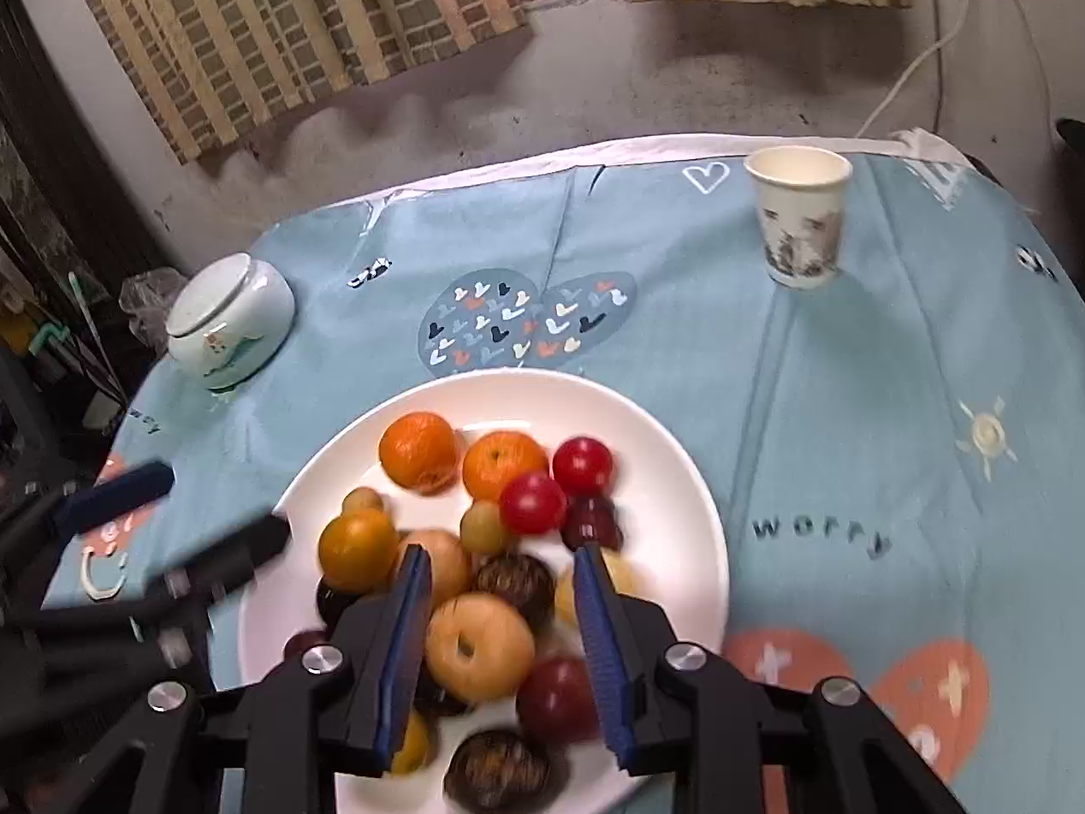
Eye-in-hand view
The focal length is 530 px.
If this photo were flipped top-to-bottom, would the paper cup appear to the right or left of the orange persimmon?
right
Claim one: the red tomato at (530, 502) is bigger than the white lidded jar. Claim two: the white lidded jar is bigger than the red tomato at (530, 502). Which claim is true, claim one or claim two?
claim two
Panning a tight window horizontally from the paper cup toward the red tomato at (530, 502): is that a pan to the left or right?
left
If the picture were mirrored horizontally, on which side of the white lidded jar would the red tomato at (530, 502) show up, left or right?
left
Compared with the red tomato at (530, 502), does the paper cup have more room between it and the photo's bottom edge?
yes
